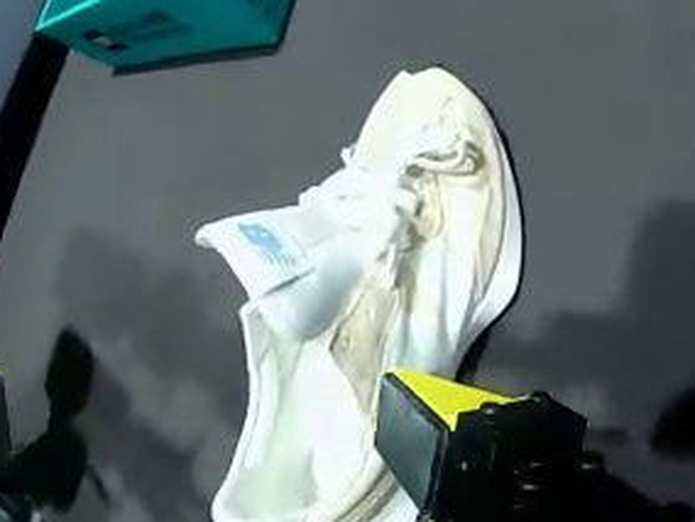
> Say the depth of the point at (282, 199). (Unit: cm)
Depth: 42.3 centimeters.
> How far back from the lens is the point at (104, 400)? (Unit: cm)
50.7 centimeters.
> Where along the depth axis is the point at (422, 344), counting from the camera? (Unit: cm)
The depth is 25.1 centimeters.
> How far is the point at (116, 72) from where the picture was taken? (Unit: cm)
Maybe 68.2 centimeters.
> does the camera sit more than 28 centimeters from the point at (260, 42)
Yep.
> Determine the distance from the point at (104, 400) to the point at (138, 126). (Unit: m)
0.341 meters
